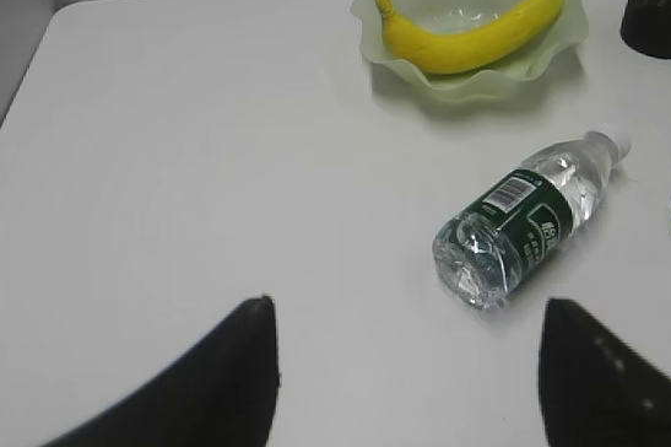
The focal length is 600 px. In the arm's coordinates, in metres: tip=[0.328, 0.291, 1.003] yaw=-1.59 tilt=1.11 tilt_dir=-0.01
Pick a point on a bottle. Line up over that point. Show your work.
Bottle: pixel (494, 243)
Where the gripper would land: below the image
Offset right in the image: about 0.057 m
Offset up in the image: about 0.163 m
Image right, in the arm's axes = (cos(yaw), sin(yaw)) = (cos(-1.59), sin(-1.59)) = (-0.019, -1.000)
Image up, in the arm's axes = (-sin(yaw), cos(yaw)) = (1.000, -0.019)
Move = offset right * image right + offset up * image up = 0.057 * (-0.019, -1.000) + 0.163 * (1.000, -0.019) = (0.162, -0.060) m
New position = tip + move = (0.328, 0.291) + (0.162, -0.060) = (0.490, 0.231) m
Length of the move = sqrt(0.162^2 + (-0.060)^2) = 0.173 m
Lined up to begin with (within 0.02 m)? 0.173 >= 0.02, so no
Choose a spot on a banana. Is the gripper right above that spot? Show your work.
Banana: pixel (434, 53)
Where the gripper would land: below the image
Offset right in the image: about 0.030 m
Offset up in the image: about 0.387 m
Image right, in the arm's axes = (cos(yaw), sin(yaw)) = (cos(-1.59), sin(-1.59)) = (-0.019, -1.000)
Image up, in the arm's axes = (-sin(yaw), cos(yaw)) = (1.000, -0.019)
Move = offset right * image right + offset up * image up = 0.030 * (-0.019, -1.000) + 0.387 * (1.000, -0.019) = (0.386, -0.037) m
New position = tip + move = (0.328, 0.291) + (0.386, -0.037) = (0.714, 0.254) m
Length of the move = sqrt(0.386^2 + (-0.037)^2) = 0.388 m
Lined up (within 0.02 m)? 0.388 >= 0.02, so no
